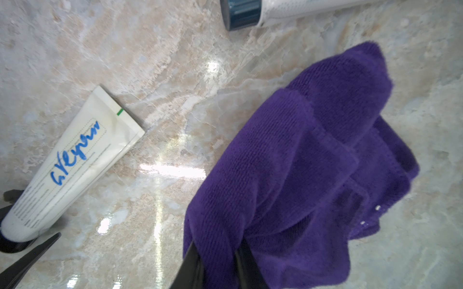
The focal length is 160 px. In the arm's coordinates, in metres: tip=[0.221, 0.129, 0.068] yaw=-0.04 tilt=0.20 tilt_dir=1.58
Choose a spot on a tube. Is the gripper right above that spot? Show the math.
Tube: pixel (102, 133)
Spot straight below the gripper: (224, 237)
Gap right in the picture ≈ -0.109 m
Gap up in the picture ≈ 0.046 m
Picture right, in the arm's axes = (cos(yaw), sin(yaw)) = (cos(-0.04), sin(-0.04)) = (0.999, -0.040)
Picture up, in the arm's axes = (-sin(yaw), cos(yaw)) = (0.040, 0.999)
Move = gap right × picture right + gap up × picture up = -0.109 × (0.999, -0.040) + 0.046 × (0.040, 0.999) = (-0.107, 0.050) m
Target = tip + move = (0.221, 0.129) + (-0.107, 0.050) = (0.114, 0.179) m
Length of the move = √((-0.107)² + 0.050²) = 0.118 m
Lined up (within 0.02 m)? 0.118 ≥ 0.02, so no
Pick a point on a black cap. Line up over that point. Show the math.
Black cap: pixel (240, 11)
Spot straight below the gripper: (224, 237)
Gap right in the picture ≈ 0.007 m
Gap up in the picture ≈ 0.118 m
Picture right, in the arm's axes = (cos(yaw), sin(yaw)) = (cos(-0.04), sin(-0.04)) = (0.999, -0.040)
Picture up, in the arm's axes = (-sin(yaw), cos(yaw)) = (0.040, 0.999)
Move = gap right × picture right + gap up × picture up = 0.007 × (0.999, -0.040) + 0.118 × (0.040, 0.999) = (0.012, 0.118) m
Target = tip + move = (0.221, 0.129) + (0.012, 0.118) = (0.233, 0.247) m
Length of the move = √(0.012² + 0.118²) = 0.119 m
Lined up before moving (within 0.02 m)? 0.119 ≥ 0.02, so no
